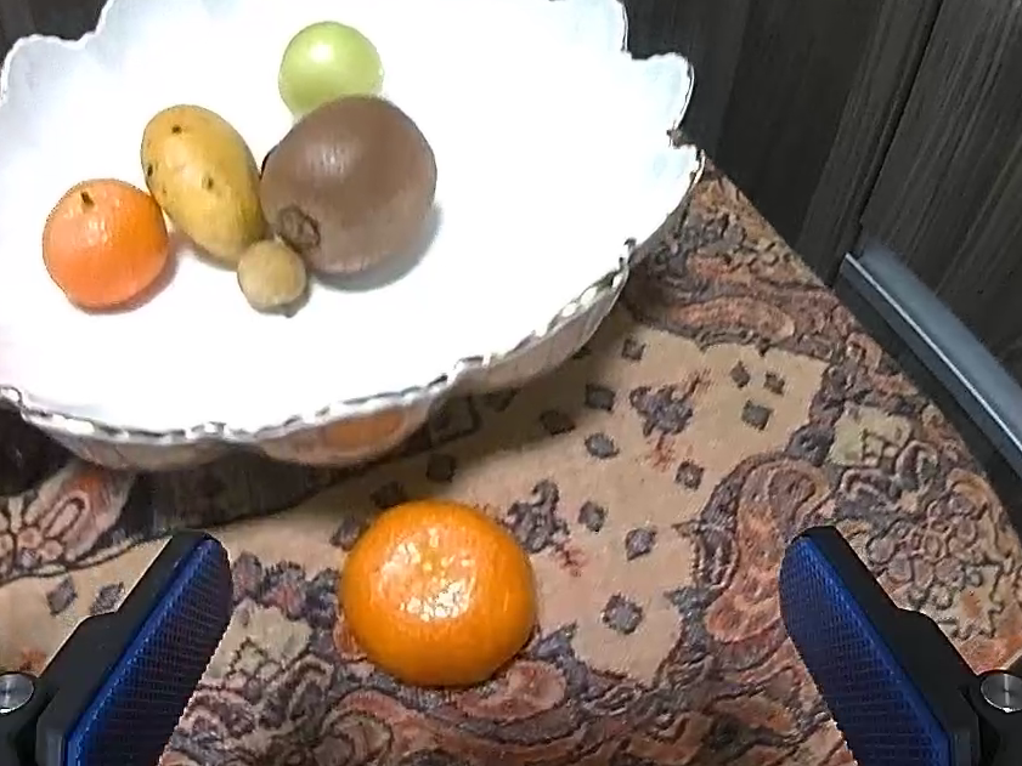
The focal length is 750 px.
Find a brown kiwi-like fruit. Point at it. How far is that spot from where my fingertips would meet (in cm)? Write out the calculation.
Where the fingertips would meet: pixel (511, 530), depth ≈ 12.9 cm
Brown kiwi-like fruit: pixel (348, 187), depth ≈ 23.0 cm
Forward = object depth - fingertip depth = 23.0 - 12.9 = 10.1 cm
Right of the fingertips ≈ -5.0 cm
Down from the fingertips ≈ -8.0 cm
Distance = √(forward² + right² + down²) = √(10.1² + (-5.0)² + (-8.0)²) = 13.8 cm
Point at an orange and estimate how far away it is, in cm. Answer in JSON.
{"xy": [435, 588], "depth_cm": 15.9}
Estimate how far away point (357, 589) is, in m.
0.162
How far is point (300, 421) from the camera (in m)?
0.148
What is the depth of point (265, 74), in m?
0.335
